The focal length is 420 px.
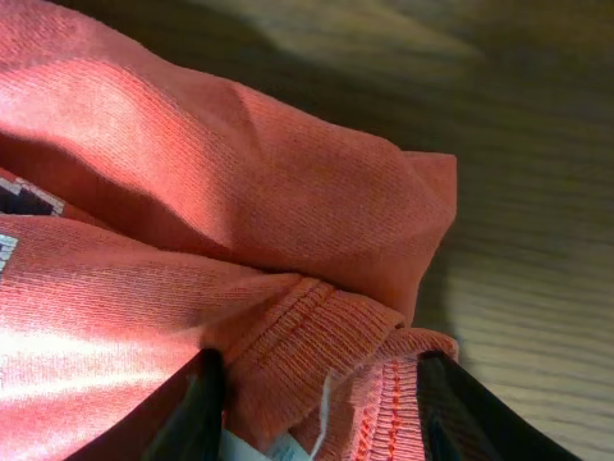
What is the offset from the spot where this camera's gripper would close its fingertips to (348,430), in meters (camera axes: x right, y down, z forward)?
(0.007, 0.012, 0.000)

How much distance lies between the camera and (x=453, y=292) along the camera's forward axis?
11.7 centimetres

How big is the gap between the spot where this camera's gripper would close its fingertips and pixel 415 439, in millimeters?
27

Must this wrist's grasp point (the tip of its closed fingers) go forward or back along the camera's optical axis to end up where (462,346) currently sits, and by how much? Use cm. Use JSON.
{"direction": "forward", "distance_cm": 2.6}

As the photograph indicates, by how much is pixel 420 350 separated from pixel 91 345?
72mm

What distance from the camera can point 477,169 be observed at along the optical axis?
0.359 ft

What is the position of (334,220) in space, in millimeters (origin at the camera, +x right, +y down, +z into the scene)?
(6, -2, 95)

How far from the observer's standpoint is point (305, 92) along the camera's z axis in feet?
0.351

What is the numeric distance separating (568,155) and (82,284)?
12.2 centimetres

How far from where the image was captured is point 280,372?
8.6 centimetres

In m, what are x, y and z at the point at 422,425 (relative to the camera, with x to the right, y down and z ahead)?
(0.026, 0.044, 0.092)

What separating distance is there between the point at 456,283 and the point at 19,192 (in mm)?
115

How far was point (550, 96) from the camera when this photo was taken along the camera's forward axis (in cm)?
10.4

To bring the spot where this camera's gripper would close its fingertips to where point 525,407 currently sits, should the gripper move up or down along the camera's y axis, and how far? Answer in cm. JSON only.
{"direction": "down", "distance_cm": 2.0}

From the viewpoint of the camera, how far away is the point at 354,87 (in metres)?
0.106

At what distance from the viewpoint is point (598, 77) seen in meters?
0.103

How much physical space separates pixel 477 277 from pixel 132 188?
9.5 centimetres

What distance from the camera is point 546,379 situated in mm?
122

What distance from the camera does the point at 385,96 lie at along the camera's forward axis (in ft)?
0.349

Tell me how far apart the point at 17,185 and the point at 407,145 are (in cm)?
9.7

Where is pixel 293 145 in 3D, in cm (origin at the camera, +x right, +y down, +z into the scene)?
(-0.3, -2.0, 9.6)

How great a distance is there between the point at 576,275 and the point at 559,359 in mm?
26
